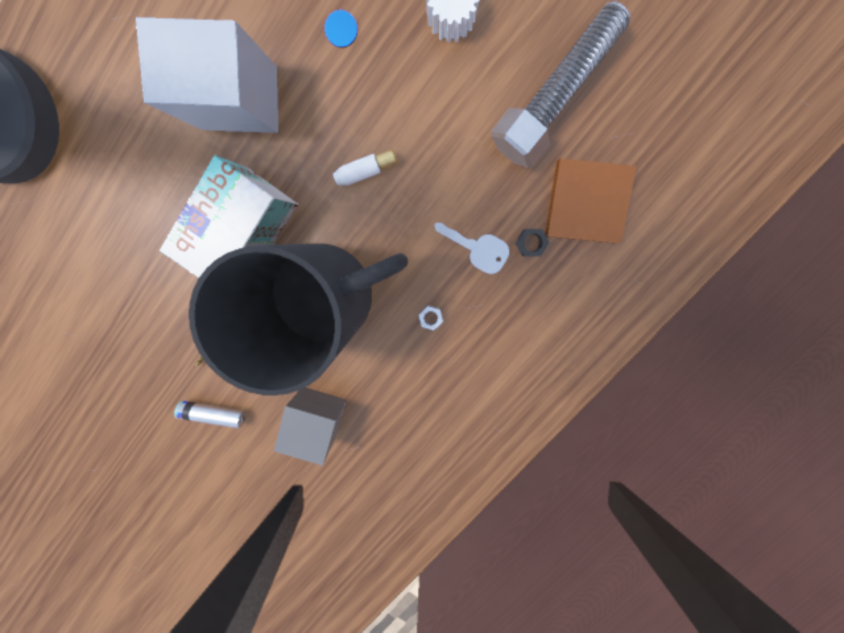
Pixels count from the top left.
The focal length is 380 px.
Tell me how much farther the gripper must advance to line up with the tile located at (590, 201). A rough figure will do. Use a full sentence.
Moving straight along its axis, the tool tip reaches the level of the tile located at (590, 201) after 18 centimetres.
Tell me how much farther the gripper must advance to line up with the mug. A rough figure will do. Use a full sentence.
Moving straight along its axis, the tool tip reaches the level of the mug after 19 centimetres.
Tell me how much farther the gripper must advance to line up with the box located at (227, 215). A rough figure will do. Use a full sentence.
Moving straight along its axis, the tool tip reaches the level of the box located at (227, 215) after 15 centimetres.
